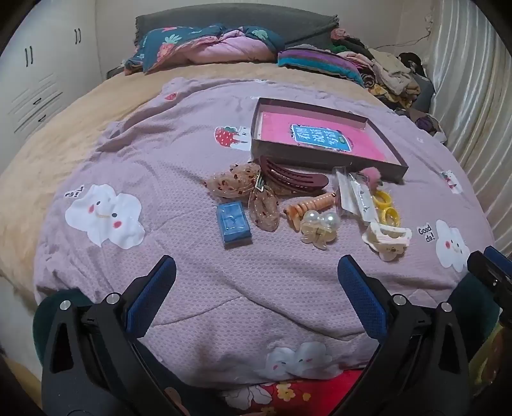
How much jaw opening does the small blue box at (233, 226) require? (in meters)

0.030 m

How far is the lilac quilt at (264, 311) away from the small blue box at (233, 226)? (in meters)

0.093 m

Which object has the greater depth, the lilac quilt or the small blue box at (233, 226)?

the small blue box

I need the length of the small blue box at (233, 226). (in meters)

0.045 m

